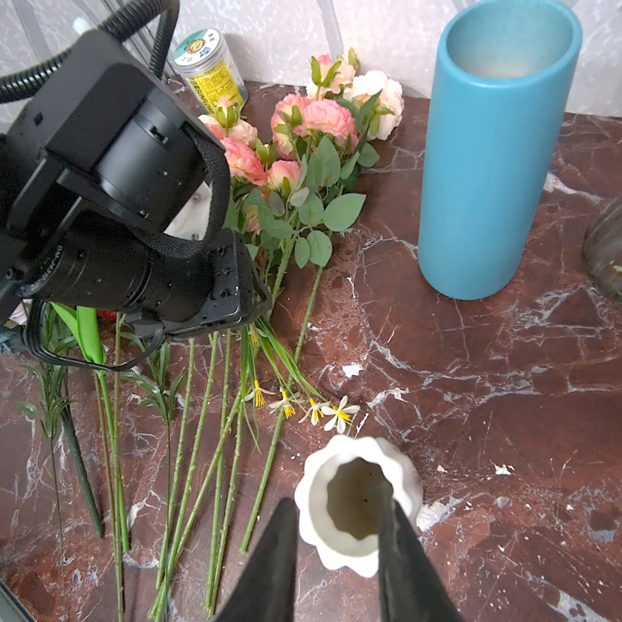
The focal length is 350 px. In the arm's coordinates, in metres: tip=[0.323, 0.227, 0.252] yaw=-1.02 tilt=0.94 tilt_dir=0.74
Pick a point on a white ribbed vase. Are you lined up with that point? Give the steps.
White ribbed vase: at (350, 558)
Going straight down, the gripper lands at: (406, 503)
Offset right in the image ≈ -0.011 m
Offset up in the image ≈ -0.018 m
Image right, in the arm's axes = (cos(yaw), sin(yaw)) = (cos(-1.02), sin(-1.02)) = (0.523, -0.852)
Image up, in the arm's axes = (-sin(yaw), cos(yaw)) = (0.852, 0.523)
Move = offset right × image right + offset up × image up = -0.011 × (0.523, -0.852) + (-0.018) × (0.852, 0.523) = (-0.021, 0.000) m
Target = tip + move = (0.323, 0.227) + (-0.021, 0.000) = (0.302, 0.227) m
Length of the move = √((-0.021)² + 0.000²) = 0.021 m
Lined up (within 0.02 m)? 0.021 ≥ 0.02, so no
